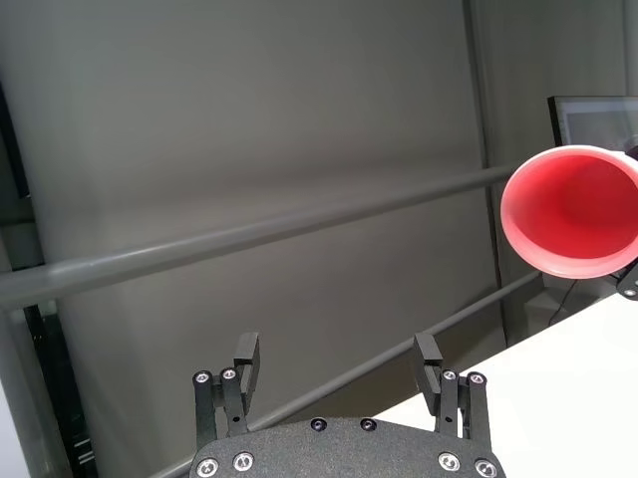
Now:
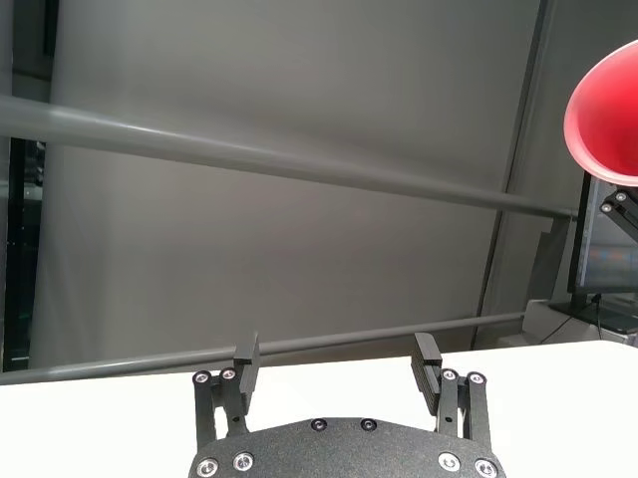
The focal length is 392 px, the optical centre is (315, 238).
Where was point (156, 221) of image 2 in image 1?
[171, 313]
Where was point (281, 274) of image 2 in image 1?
[301, 316]
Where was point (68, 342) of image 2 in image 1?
[128, 451]
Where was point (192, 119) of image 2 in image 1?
[173, 207]
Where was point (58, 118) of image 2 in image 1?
[57, 275]
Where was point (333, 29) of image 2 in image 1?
[275, 75]
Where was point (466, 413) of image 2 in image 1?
on the gripper
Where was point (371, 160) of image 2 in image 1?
[350, 180]
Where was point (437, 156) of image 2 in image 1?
[410, 152]
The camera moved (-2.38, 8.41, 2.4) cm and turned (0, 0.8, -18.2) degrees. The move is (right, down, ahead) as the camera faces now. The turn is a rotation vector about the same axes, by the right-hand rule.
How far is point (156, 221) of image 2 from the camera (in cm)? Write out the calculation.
Same point in image 1: (171, 313)
Lens distortion: small
With the camera's turn undone = (171, 313) rotated by (0, -0.8, 18.2) degrees = (148, 264)
Parallax in y = 264 − 221 = 43 px
Pixels from centre = 264 − 238 = 26 px
Depth = (focal length × move down − pixels from centre × move ahead) ÷ parallax = (392 × 8.41 − 26 × 2.4) ÷ 43 = (3296.72 − 62.4) ÷ 43 = 3234.32 ÷ 43 = 75.2 cm
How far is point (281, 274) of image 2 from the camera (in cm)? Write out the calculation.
Same point in image 1: (301, 316)
Lens distortion: small
With the camera's turn undone = (301, 316) rotated by (0, -0.8, 18.2) degrees = (272, 307)
Parallax in y = 307 − 274 = 33 px
Pixels from centre = 307 − 238 = 69 px
Depth = (focal length × move down − pixels from centre × move ahead) ÷ parallax = (392 × 8.41 − 69 × 2.4) ÷ 33 = (3296.72 − 165.6) ÷ 33 = 3131.12 ÷ 33 = 94.9 cm
